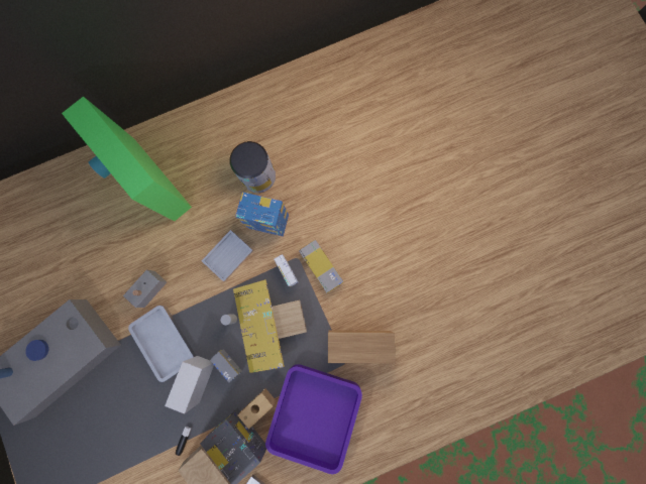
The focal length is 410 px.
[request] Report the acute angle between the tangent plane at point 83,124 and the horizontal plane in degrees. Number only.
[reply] 0
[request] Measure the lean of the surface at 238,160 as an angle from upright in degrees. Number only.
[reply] 90
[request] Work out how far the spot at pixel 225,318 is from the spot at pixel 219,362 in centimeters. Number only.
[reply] 8.7
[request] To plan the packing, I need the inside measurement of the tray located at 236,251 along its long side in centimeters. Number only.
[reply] 7.9
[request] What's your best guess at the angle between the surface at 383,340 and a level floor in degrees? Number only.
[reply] 0
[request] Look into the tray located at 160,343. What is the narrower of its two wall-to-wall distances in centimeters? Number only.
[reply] 6.9
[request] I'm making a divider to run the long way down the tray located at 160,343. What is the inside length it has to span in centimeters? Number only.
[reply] 12.2
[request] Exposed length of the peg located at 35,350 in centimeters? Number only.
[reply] 0.9
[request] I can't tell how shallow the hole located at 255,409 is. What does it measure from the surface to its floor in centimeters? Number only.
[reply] 2.6
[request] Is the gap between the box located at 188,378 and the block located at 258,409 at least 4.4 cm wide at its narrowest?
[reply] yes
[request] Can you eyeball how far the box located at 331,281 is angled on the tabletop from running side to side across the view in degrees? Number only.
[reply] 56
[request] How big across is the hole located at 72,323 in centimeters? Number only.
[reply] 2.4
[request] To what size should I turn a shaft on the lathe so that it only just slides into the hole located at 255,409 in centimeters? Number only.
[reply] 1.6
